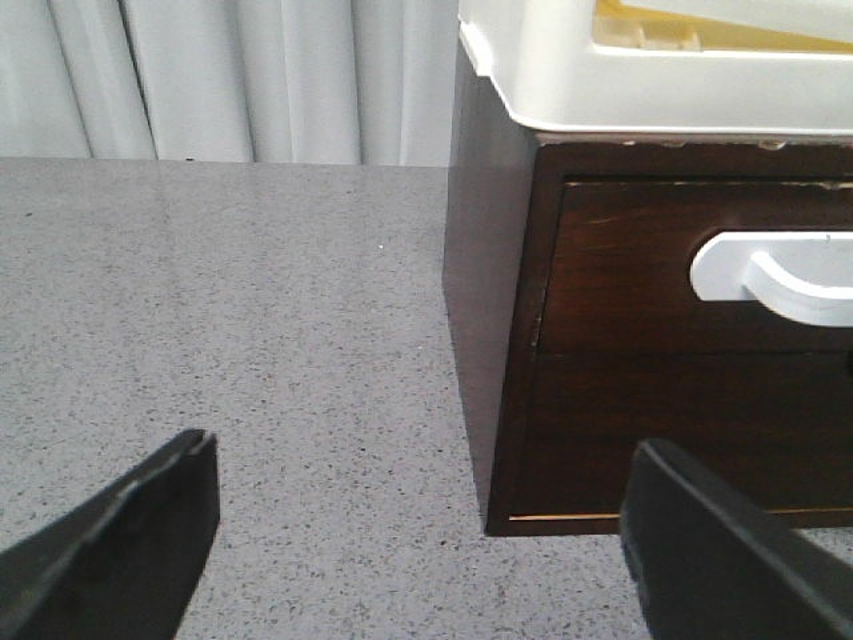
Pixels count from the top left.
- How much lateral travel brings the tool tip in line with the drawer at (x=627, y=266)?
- Right by 80 millimeters.
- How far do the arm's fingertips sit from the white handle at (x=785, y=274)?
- 184 millimeters.
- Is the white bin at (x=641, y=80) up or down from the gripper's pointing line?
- Up.
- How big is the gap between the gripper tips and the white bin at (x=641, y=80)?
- 172 millimeters.
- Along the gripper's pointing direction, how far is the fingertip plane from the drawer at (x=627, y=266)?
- 145 millimeters.
